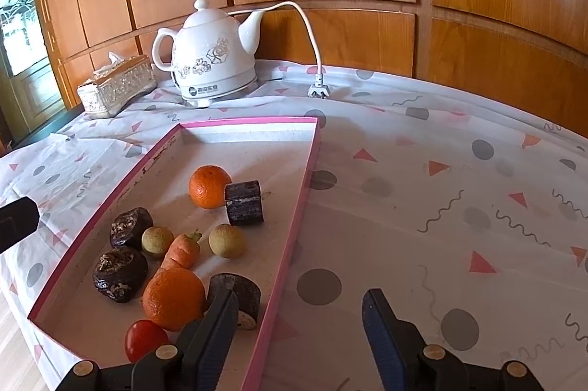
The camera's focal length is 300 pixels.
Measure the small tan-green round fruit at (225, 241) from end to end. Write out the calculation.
True size ≈ 2.8 cm
Edges: (208, 241), (245, 241)
Size in the image = 245 - 208 = 37 px
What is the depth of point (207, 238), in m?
0.236
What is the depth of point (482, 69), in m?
0.365
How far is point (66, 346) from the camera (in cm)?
15.9
